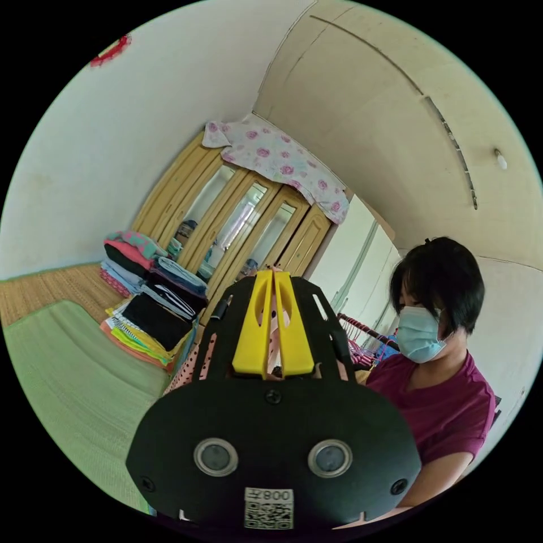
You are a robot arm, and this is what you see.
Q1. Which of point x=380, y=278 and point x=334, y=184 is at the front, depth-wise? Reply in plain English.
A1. When point x=380, y=278 and point x=334, y=184 are compared by distance to the camera, the closer is point x=334, y=184.

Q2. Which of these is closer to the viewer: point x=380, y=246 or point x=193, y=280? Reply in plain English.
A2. In the comparison between point x=380, y=246 and point x=193, y=280, the closer to the camera is point x=193, y=280.

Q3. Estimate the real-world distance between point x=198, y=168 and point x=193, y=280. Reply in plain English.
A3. Point x=198, y=168 and point x=193, y=280 are 1.49 m apart.

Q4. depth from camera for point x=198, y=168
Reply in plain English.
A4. From where the picture was taken, point x=198, y=168 is about 1.66 m away.

